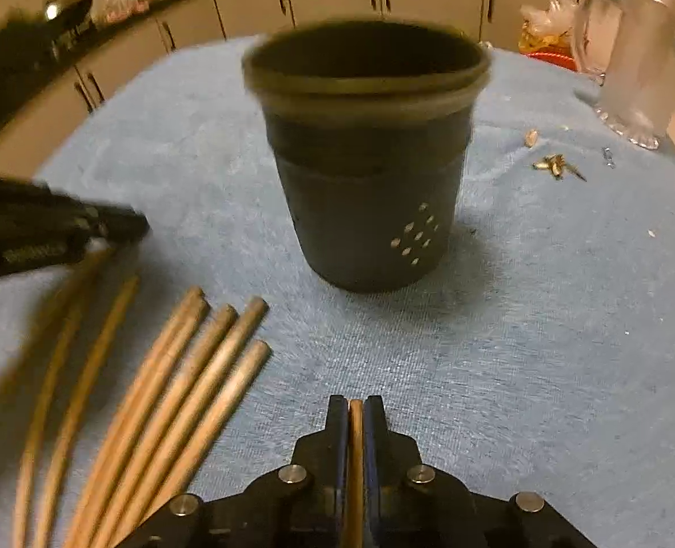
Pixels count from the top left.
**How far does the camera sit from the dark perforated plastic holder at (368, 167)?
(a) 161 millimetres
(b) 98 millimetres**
b

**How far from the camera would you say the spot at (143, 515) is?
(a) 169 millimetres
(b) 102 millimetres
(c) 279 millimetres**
b

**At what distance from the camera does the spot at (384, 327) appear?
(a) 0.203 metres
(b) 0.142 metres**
b

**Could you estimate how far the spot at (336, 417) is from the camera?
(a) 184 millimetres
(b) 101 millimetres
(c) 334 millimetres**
b

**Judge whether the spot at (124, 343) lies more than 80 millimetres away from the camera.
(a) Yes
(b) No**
a

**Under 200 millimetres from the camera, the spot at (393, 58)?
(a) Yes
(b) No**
a

